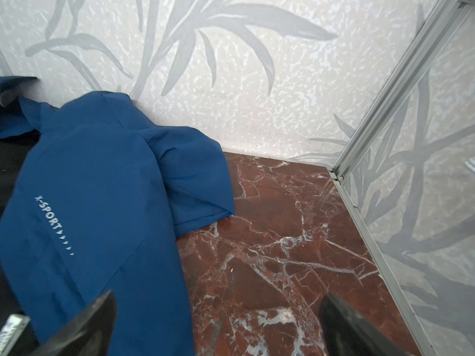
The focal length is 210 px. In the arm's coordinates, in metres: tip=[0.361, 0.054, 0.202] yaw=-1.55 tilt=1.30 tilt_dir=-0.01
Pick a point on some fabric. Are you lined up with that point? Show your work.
Fabric: at (122, 182)
Spot straight below the gripper: below the picture
Error right in the picture ≈ -0.121 m
Error up in the picture ≈ 0.187 m
Picture right, in the arm's axes = (cos(yaw), sin(yaw)) = (cos(-1.55), sin(-1.55)) = (0.021, -1.000)
Picture up, in the arm's axes = (-sin(yaw), cos(yaw)) = (1.000, 0.021)
Move = error right × picture right + error up × picture up = -0.121 × (0.021, -1.000) + 0.187 × (1.000, 0.021) = (0.184, 0.125) m
New position = tip + move = (0.361, 0.054) + (0.184, 0.125) = (0.545, 0.179) m
Length of the move = √(0.184² + 0.125²) = 0.222 m
Lined up (within 0.02 m)? 0.222 ≥ 0.02, so no
